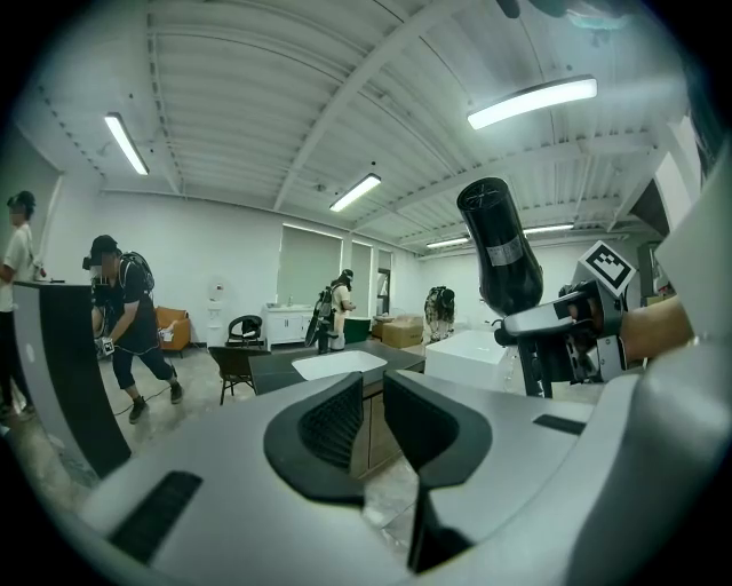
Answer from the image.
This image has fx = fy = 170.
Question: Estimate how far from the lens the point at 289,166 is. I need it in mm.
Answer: 2022 mm

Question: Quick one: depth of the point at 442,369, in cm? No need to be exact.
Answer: 157 cm

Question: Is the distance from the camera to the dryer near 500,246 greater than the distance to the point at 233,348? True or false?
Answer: false

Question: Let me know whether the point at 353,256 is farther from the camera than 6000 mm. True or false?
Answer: false

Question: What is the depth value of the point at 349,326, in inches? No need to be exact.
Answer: 142 in

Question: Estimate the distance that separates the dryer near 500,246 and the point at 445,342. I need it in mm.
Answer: 2009 mm

